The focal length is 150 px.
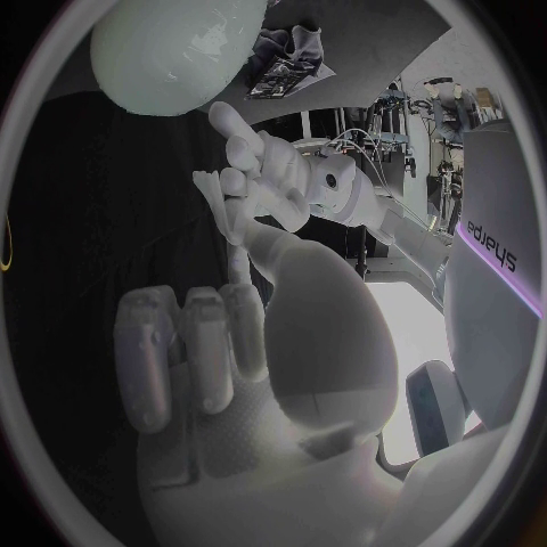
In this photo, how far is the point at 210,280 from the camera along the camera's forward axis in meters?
0.877

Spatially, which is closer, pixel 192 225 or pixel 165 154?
pixel 165 154

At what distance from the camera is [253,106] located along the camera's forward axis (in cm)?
41.5

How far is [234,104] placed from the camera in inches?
14.52

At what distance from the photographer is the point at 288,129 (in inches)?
74.05

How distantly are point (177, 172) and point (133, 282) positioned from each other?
1.410 feet

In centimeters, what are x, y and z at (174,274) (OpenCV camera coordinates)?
(-43.3, 0.4, 62.4)

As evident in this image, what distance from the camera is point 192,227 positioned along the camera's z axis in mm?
707

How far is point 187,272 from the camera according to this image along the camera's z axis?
0.701m

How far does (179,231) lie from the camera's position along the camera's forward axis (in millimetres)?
632

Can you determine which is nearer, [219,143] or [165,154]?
[165,154]

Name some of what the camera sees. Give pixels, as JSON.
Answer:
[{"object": "cut dark packet", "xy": [278, 78]}, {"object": "pale balloon", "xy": [171, 47]}]

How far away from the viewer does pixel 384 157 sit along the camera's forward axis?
1027 millimetres

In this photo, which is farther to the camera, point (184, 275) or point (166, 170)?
point (184, 275)

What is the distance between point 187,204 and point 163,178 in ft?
0.548

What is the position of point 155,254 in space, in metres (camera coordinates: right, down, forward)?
(-0.461, -0.060, 0.517)

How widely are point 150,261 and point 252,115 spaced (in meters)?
0.614

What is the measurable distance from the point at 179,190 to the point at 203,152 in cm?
26.4
